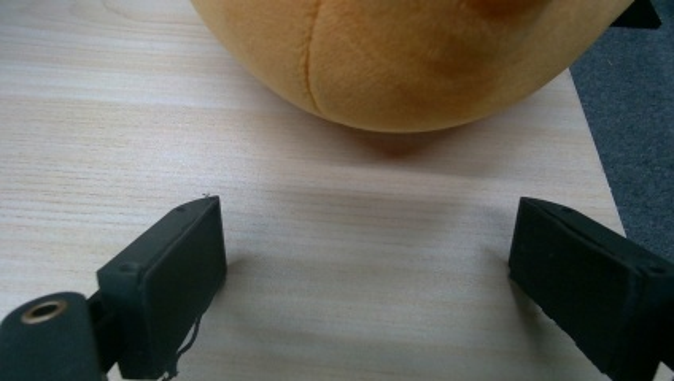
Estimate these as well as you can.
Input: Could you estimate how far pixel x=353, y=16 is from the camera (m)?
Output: 0.060
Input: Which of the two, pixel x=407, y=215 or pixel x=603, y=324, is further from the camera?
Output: pixel x=407, y=215
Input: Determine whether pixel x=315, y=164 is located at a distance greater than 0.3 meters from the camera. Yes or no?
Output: no
